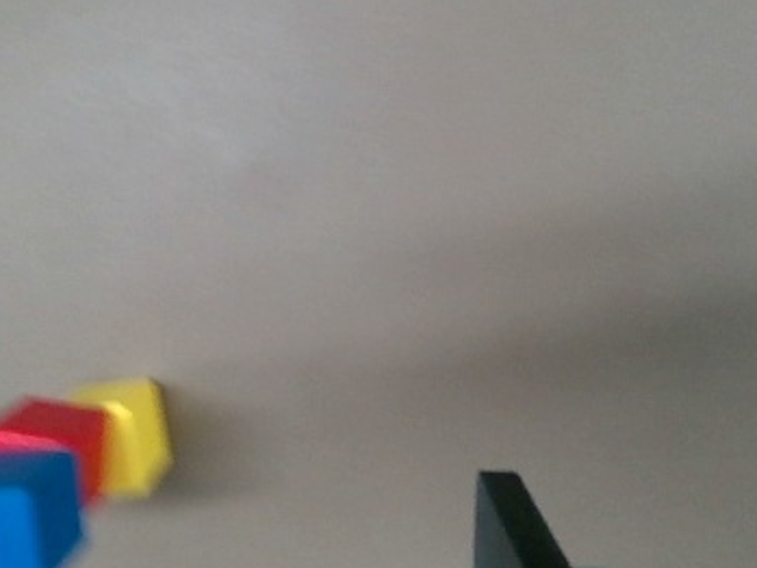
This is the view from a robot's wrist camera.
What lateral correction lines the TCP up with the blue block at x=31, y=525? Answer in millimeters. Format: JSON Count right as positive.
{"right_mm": -101}
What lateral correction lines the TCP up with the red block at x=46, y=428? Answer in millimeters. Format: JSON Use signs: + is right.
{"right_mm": -113}
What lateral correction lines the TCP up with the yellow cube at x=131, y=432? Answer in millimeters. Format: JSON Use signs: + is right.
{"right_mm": -75}
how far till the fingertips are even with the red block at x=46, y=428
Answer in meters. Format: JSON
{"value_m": 0.254}
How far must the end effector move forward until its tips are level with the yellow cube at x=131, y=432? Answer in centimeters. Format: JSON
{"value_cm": 28.0}
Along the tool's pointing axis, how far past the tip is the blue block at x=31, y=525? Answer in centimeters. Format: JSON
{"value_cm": 18.6}
